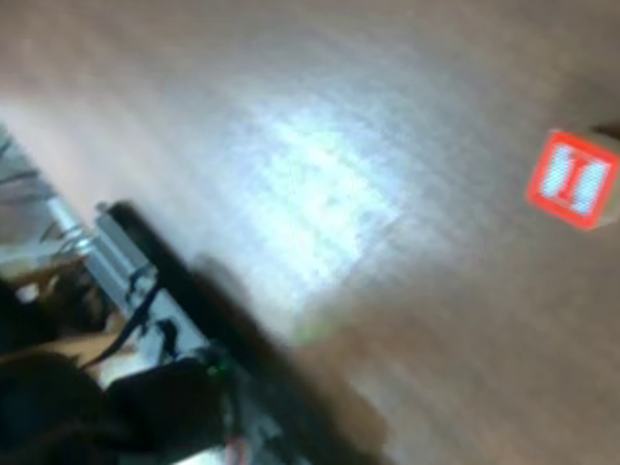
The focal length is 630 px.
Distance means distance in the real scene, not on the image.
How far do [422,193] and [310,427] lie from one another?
0.17 metres

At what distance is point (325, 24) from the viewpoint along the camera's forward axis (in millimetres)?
355

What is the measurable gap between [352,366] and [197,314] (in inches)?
5.59

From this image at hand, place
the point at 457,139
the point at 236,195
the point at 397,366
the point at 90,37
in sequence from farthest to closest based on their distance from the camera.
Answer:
the point at 90,37 → the point at 236,195 → the point at 397,366 → the point at 457,139

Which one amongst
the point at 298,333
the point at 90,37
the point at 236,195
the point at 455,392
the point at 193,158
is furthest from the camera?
the point at 90,37

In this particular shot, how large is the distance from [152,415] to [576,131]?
0.28 metres

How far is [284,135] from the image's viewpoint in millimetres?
394

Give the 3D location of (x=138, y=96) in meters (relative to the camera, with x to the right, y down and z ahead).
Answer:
(-0.130, -0.106, 0.516)

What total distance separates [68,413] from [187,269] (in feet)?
0.57

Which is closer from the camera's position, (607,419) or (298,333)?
(607,419)

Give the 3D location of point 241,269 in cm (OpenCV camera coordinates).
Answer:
(-4.5, 2.5, 44.6)

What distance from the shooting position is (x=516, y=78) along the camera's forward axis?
27.2 centimetres

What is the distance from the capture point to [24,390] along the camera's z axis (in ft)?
1.14

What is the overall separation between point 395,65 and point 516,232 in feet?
0.35

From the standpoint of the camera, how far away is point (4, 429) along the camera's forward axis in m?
0.33

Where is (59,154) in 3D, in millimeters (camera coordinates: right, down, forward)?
(-234, -74, 639)

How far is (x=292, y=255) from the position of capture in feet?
1.33

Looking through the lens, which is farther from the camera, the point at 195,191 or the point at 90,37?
the point at 90,37

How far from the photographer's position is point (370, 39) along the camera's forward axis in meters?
0.33

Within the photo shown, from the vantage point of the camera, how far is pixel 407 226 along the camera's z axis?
331 mm

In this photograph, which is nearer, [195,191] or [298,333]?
[298,333]

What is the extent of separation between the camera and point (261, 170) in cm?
41.7

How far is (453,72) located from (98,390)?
0.25 meters
